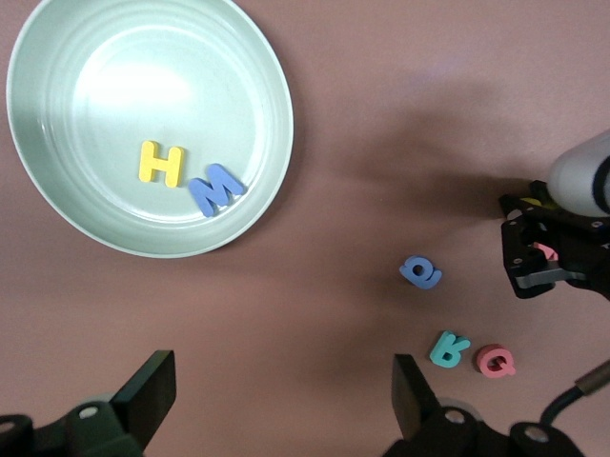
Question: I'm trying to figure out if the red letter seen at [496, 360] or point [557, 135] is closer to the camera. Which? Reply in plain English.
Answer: Should be point [557, 135].

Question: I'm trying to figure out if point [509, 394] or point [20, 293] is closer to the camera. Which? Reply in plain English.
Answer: Should be point [20, 293].

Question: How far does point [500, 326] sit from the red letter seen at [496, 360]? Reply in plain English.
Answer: Looks like 3.7 cm.

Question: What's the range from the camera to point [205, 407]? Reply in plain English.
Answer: Close to 35.8 cm.

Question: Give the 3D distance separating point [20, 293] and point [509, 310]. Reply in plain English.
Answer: That's roughly 43.9 cm.

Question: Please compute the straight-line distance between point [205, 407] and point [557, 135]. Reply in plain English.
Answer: Best guess: 39.7 cm.

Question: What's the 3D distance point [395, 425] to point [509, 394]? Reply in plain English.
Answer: 11.8 cm or so.

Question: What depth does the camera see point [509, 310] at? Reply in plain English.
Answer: Point [509, 310] sits about 34.1 cm away.

